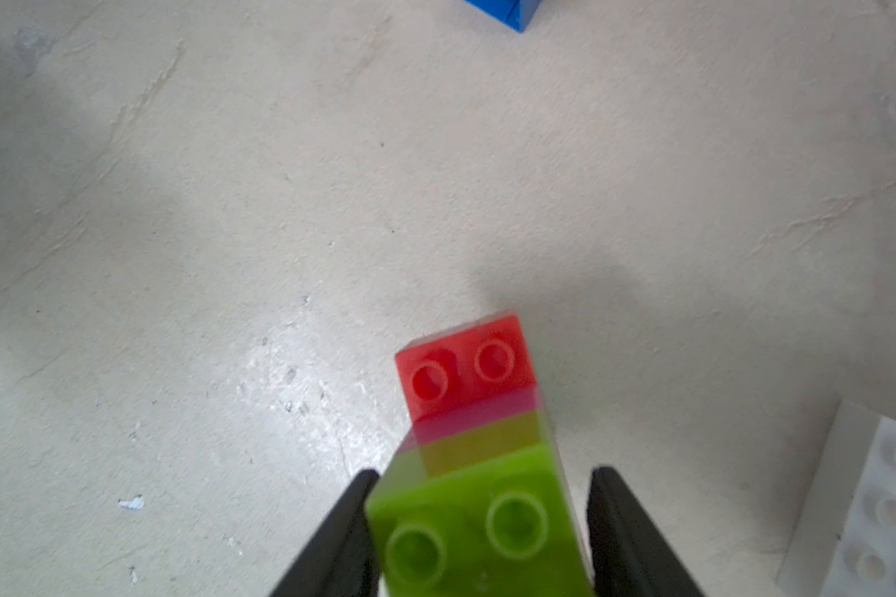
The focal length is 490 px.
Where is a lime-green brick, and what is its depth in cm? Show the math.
Position in the image: (477, 546)
Opposite edges: (385, 579), (575, 529)
Apparent size = √((575 - 385)² + (579 - 529)²) = 196 px
Actual size ≈ 3.0 cm
Depth = focal length × actual size / apparent size = 490 × 3.0 / 196 = 7.5 cm
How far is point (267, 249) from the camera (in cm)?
18.1
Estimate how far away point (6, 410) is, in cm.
18.1
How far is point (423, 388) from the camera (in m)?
0.115
